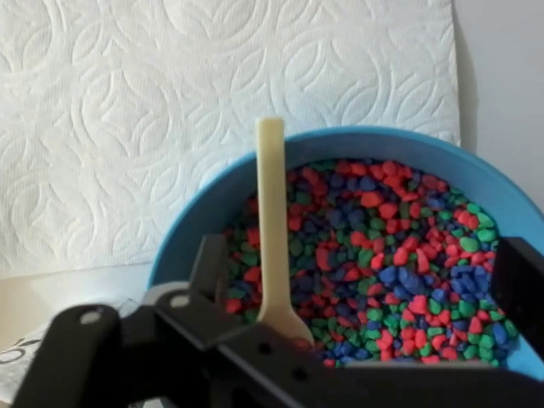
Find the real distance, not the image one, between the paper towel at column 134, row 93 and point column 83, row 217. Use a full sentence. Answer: A string stretched from the paper towel at column 134, row 93 to point column 83, row 217 would measure 7.2cm.
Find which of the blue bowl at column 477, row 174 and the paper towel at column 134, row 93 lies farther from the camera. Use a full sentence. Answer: Depth comparison of the blue bowl at column 477, row 174 and the paper towel at column 134, row 93: the farther is the paper towel.
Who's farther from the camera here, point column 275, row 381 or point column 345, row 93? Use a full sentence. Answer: Between point column 275, row 381 and point column 345, row 93, the object deeper in the scene is point column 345, row 93.
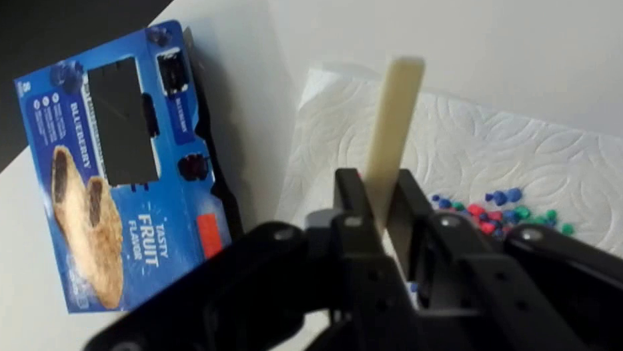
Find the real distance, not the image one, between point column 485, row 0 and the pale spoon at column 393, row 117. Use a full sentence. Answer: A string stretched from point column 485, row 0 to the pale spoon at column 393, row 117 would measure 17.2cm.
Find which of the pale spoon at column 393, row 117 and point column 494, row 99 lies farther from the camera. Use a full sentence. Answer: Depth comparison of the pale spoon at column 393, row 117 and point column 494, row 99: the farther is point column 494, row 99.
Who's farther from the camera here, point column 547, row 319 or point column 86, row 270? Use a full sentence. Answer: Between point column 547, row 319 and point column 86, row 270, the object deeper in the scene is point column 86, row 270.
